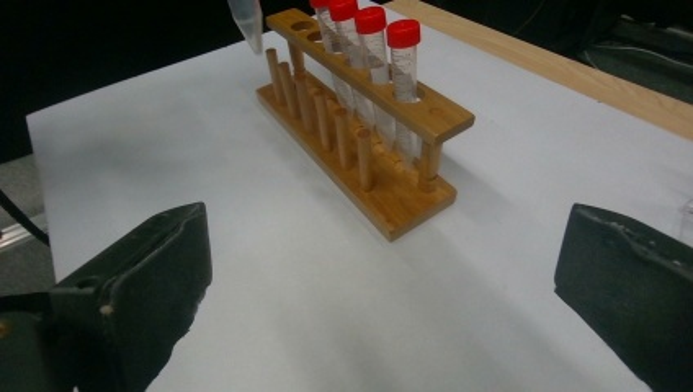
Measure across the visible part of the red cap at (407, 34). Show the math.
Physical size ≈ 1.9 cm
Edge pixels: (388, 34), (419, 34)
Size in pixels = 419 - 388 = 31 px
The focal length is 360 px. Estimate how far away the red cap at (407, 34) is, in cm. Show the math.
Distance from the camera = focal length × physical size / size in pixels = 360 × 1.9 / 31 = 22.1 cm
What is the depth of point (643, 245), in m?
0.066
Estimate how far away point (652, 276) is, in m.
0.064
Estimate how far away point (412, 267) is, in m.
0.254
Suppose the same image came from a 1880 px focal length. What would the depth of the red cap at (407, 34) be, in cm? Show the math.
Distance from the camera = focal length × physical size / size in pixels = 1880 × 1.9 / 31 = 115.2 cm
